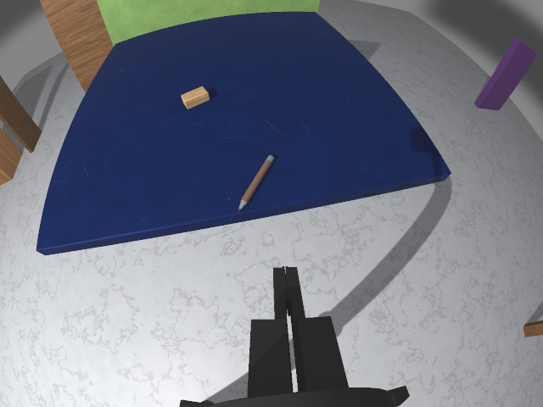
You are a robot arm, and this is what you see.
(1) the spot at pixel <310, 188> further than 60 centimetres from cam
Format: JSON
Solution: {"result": false}
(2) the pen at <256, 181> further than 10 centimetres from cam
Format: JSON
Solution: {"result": true}
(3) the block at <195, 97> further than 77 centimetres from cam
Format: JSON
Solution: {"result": false}
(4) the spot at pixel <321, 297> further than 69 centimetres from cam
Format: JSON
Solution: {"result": true}
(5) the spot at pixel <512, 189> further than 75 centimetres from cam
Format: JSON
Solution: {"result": true}
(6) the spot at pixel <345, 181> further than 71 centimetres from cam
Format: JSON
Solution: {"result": false}
